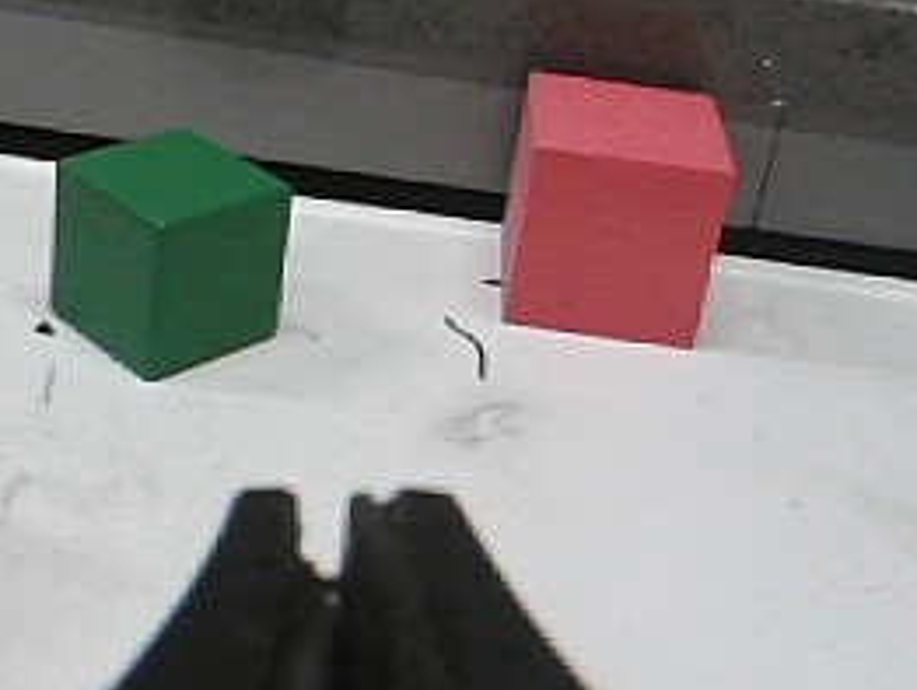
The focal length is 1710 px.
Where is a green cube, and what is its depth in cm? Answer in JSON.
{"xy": [169, 222], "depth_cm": 45.2}
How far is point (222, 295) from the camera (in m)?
0.477
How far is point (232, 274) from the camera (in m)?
0.476
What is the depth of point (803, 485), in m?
0.466
